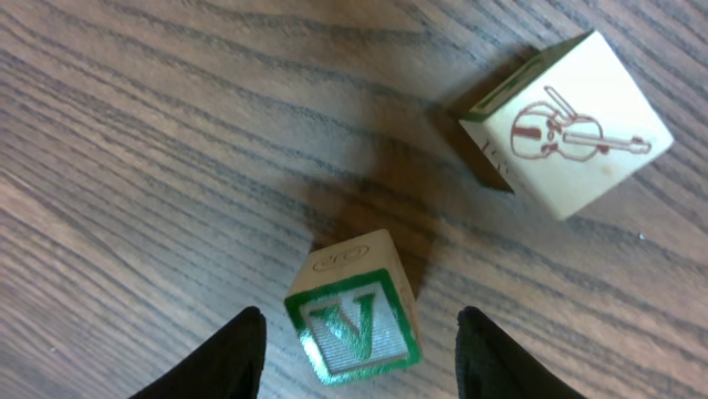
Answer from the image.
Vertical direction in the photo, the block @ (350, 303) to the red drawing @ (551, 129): up.
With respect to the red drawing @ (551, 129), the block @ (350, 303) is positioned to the left in the frame.
